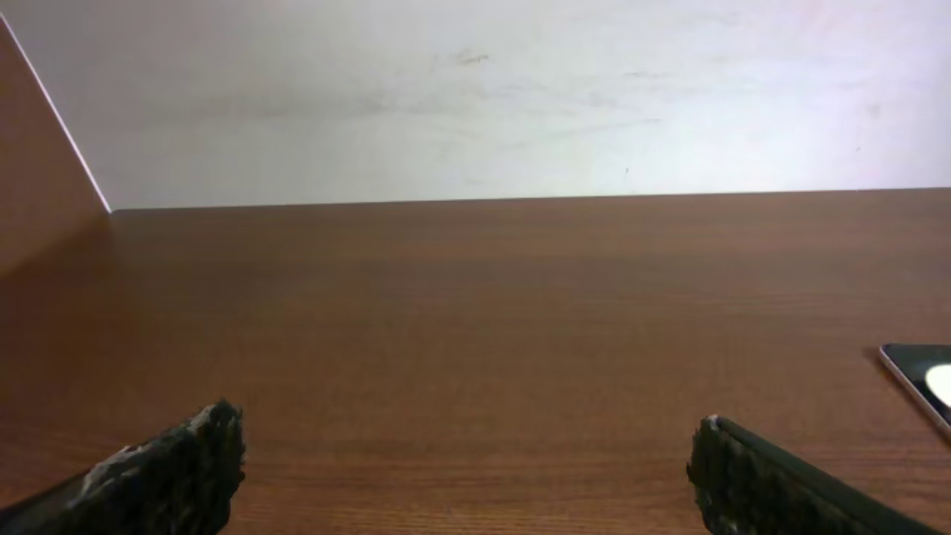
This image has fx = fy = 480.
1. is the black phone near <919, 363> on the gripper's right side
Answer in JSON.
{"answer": true}
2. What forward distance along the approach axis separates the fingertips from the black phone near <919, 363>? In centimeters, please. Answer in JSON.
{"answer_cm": 20.0}
